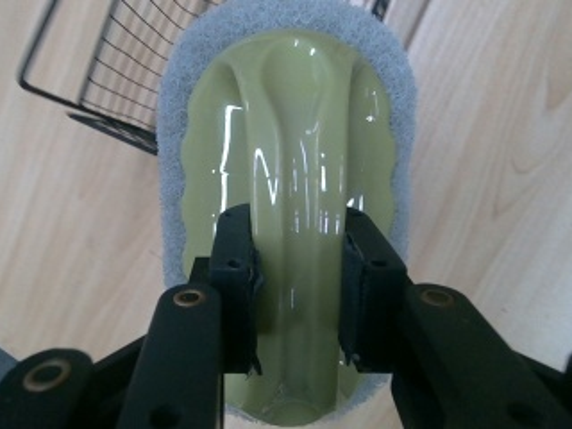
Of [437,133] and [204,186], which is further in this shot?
[437,133]

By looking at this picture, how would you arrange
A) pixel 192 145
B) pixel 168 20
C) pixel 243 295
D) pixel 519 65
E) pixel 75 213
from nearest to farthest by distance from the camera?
pixel 243 295 < pixel 192 145 < pixel 519 65 < pixel 168 20 < pixel 75 213

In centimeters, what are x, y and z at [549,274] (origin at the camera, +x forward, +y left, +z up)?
(25.3, -16.1, -3.7)

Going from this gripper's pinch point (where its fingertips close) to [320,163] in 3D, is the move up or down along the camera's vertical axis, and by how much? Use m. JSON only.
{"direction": "up", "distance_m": 0.019}

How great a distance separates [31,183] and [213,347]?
0.344 m

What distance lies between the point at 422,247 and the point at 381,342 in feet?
0.646

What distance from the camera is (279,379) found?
9.0 cm

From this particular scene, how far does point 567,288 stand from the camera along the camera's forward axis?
251mm

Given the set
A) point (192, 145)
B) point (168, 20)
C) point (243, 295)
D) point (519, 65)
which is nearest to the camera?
point (243, 295)

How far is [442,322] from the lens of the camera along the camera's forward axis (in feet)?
0.225

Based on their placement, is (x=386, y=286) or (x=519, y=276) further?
(x=519, y=276)

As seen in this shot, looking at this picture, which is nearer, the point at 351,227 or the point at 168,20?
the point at 351,227

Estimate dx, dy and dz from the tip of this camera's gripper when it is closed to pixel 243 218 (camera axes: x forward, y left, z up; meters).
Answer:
(-0.020, 0.009, 0.006)

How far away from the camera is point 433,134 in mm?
263

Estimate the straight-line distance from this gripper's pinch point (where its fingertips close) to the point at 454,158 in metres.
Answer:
0.188

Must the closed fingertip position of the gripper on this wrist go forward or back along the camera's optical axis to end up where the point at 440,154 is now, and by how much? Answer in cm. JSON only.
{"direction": "forward", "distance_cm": 14.8}

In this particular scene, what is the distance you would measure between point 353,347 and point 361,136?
2.09 inches

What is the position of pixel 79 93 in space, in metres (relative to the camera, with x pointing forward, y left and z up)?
(0.306, 0.171, 0.100)

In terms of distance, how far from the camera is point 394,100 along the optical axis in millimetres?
114

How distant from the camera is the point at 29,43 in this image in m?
0.319

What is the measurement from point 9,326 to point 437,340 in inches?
15.61

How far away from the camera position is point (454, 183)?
261mm

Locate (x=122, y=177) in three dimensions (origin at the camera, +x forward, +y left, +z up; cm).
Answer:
(30.6, 13.4, 3.0)

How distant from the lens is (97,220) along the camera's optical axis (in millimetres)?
311

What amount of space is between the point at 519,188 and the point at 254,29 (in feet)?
0.705

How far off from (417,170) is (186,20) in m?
0.202

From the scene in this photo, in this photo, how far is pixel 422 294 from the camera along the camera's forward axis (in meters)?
0.077
